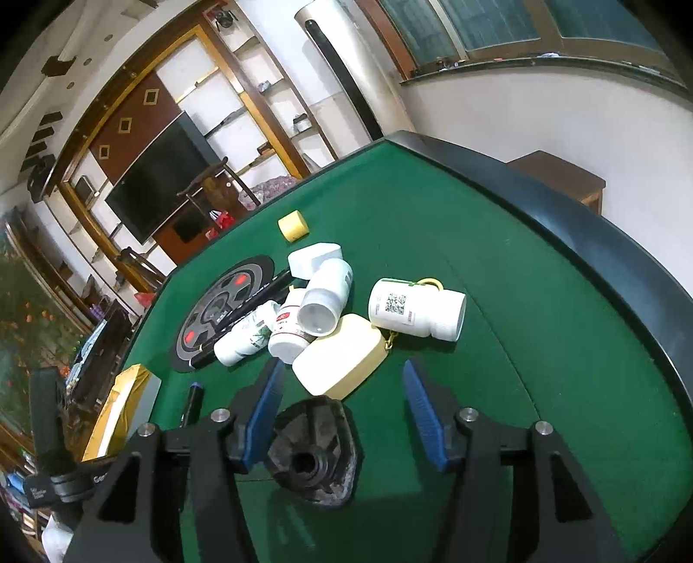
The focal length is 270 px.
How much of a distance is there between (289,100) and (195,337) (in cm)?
217.6

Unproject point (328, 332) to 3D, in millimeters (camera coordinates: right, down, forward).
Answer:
(-12, 29, 187)

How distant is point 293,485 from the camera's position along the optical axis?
0.375ft

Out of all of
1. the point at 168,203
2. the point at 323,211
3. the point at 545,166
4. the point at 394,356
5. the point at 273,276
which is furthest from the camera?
the point at 168,203

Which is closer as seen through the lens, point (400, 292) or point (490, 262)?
point (400, 292)

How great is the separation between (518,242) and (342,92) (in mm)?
2319

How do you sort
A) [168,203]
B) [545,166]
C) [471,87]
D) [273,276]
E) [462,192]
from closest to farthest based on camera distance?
1. [462,192]
2. [273,276]
3. [545,166]
4. [471,87]
5. [168,203]

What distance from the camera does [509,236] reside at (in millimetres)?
194

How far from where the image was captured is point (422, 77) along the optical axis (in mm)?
1266

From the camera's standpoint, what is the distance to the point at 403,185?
0.359 meters

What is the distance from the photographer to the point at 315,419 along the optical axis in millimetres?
142

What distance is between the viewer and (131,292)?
2.429 metres

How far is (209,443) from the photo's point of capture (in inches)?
2.35

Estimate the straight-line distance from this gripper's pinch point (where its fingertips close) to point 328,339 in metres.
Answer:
0.059

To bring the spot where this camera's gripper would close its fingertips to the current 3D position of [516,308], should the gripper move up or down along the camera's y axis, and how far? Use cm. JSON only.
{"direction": "up", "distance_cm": 2.6}

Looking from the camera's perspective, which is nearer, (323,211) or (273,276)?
(273,276)

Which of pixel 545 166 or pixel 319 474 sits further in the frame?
pixel 545 166

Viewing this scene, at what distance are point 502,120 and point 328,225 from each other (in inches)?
44.73

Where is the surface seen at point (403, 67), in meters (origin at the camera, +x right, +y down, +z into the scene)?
(0.421, -1.608, 1.378)

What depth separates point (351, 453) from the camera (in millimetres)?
125

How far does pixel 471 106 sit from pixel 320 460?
155.7cm

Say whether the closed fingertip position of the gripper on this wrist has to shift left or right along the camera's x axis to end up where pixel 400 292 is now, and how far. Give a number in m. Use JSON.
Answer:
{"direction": "right", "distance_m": 0.033}

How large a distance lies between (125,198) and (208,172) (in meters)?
1.348

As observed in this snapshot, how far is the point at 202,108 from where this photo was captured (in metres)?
1.646

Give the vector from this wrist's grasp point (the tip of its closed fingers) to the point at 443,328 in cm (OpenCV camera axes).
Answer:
(5.5, -1.5, 1.6)

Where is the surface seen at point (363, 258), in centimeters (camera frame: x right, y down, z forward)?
(1.9, -3.4, 27.6)

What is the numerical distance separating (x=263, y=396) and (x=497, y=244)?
20.5cm
